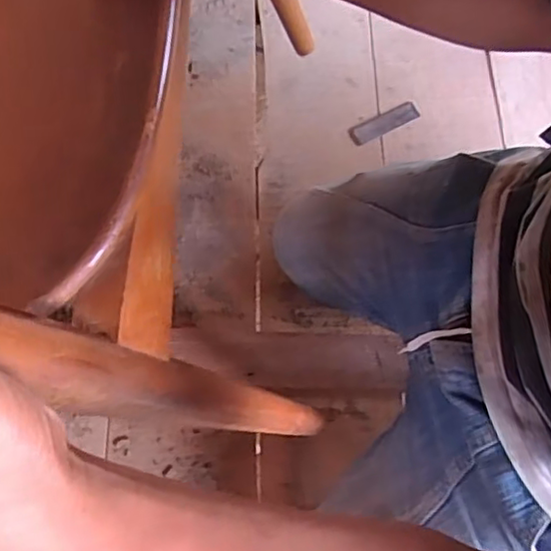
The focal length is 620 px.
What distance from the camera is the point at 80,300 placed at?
12.46 inches

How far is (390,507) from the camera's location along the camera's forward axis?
595 mm

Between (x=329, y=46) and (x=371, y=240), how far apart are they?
1.562 ft

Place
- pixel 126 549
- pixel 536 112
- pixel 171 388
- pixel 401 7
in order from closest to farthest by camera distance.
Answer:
pixel 126 549 → pixel 171 388 → pixel 401 7 → pixel 536 112

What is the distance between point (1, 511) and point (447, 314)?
45.9 cm

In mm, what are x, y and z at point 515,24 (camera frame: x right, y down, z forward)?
(176, -184, 436)

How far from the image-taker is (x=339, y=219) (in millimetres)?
712

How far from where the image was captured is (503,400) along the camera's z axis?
1.709 ft

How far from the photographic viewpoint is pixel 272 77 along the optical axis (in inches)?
40.31

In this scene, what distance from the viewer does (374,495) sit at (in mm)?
615

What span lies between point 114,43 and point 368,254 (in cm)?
38.4

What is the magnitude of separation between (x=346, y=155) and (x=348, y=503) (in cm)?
54.2

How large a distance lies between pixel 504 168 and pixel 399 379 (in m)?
0.34

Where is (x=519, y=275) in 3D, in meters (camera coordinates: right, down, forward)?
(0.196, 0.000, 0.490)

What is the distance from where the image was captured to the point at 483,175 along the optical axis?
0.59m

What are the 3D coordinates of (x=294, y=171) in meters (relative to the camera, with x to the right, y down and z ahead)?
(0.031, -0.164, 0.970)

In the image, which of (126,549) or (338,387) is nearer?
(126,549)

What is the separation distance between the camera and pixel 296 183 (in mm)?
965

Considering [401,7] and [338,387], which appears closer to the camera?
[401,7]

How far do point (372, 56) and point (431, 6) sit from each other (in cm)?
60.0

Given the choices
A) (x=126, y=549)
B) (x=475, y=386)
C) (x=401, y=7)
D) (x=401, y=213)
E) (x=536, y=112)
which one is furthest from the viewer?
(x=536, y=112)

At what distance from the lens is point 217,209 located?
3.101ft

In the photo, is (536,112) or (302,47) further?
(536,112)
